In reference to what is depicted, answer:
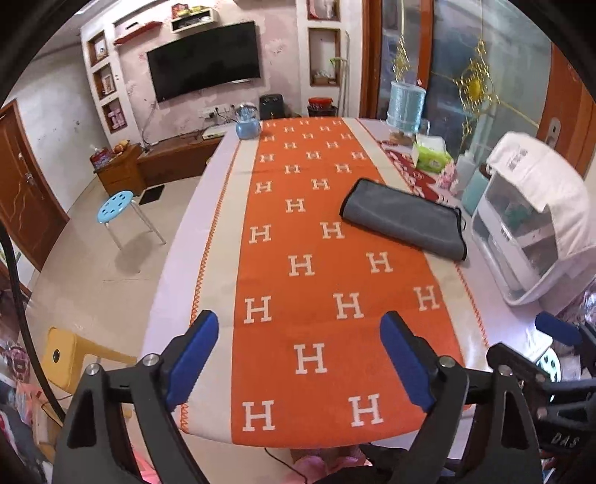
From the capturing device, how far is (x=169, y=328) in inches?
13.54

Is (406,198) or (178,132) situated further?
(178,132)

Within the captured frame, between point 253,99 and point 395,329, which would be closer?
point 395,329

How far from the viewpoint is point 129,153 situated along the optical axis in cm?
172.8

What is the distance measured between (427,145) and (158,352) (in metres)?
0.915

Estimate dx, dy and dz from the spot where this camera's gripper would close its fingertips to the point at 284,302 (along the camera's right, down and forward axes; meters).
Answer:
(-0.020, 0.048, 0.244)

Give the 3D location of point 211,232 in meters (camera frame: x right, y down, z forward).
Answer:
(-0.191, -0.043, 0.489)

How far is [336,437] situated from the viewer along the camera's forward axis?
0.232 metres

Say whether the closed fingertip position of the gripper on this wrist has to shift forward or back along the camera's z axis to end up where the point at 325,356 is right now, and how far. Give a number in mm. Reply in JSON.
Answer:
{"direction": "forward", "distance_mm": 182}

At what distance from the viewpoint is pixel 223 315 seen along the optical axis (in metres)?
0.361

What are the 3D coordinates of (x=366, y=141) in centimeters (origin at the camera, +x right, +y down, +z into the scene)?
(26.9, -42.5, 77.9)

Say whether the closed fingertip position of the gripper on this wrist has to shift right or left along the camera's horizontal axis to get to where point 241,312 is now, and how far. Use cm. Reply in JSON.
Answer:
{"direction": "left", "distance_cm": 9.1}

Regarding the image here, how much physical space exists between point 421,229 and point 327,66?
205.0 cm

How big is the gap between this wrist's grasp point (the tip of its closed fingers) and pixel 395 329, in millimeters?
58

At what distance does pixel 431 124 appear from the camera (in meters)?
0.782

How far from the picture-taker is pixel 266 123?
0.942 m

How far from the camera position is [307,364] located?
1.005 feet

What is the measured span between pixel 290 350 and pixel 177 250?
0.326m

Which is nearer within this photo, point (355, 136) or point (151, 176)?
point (355, 136)

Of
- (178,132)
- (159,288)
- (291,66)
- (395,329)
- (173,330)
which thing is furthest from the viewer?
(178,132)

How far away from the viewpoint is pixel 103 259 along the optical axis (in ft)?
4.817

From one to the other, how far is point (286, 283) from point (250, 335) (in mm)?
112

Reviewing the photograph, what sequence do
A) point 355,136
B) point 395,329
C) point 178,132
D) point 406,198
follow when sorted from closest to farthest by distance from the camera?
point 395,329
point 406,198
point 355,136
point 178,132

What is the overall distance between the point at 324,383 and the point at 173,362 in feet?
0.906

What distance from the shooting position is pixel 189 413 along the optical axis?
0.252 metres

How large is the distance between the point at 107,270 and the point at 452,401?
2090 millimetres

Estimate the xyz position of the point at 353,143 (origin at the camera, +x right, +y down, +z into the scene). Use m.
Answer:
(0.210, -0.400, 0.760)
